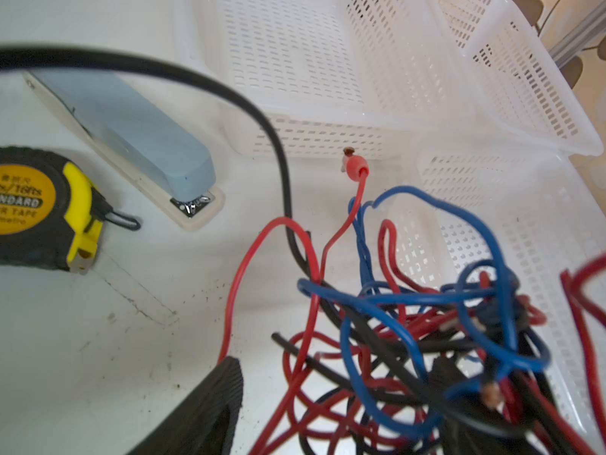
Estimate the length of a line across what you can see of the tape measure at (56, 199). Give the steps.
Physical span ≈ 6.9 cm
Edge pixels: (49, 269), (61, 155)
Apparent span = √((61 − 49)² + (269 − 155)²) = 115 px
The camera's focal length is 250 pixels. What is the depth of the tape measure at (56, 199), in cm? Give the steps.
Depth = focal length × physical span ÷ apparent span = 250 × 6.9 ÷ 115 = 15.0 cm
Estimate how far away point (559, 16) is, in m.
0.553
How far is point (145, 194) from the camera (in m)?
0.205
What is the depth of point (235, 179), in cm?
24.5
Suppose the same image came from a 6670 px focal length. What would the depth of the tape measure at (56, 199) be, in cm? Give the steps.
Depth = focal length × physical span ÷ apparent span = 6670 × 6.9 ÷ 115 = 400.2 cm
